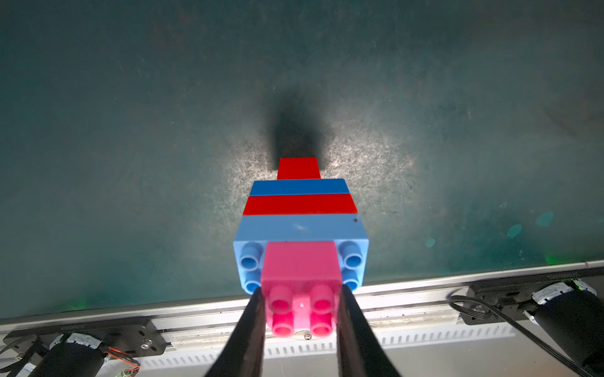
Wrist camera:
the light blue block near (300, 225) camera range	9.7 cm
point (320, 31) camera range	13.9 cm
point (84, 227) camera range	20.7 cm
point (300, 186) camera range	12.4 cm
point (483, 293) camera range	24.4 cm
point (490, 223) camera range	21.0 cm
